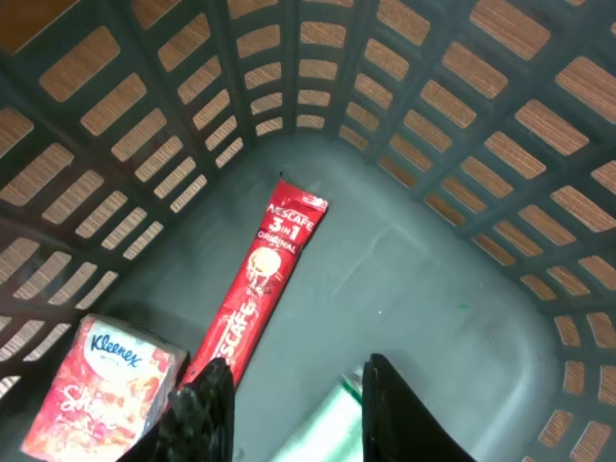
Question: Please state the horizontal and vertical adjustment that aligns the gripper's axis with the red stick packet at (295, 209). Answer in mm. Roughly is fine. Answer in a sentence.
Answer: The sideways and vertical offset from the gripper's axis to the red stick packet at (295, 209) is 3 mm to the left and 25 mm down.

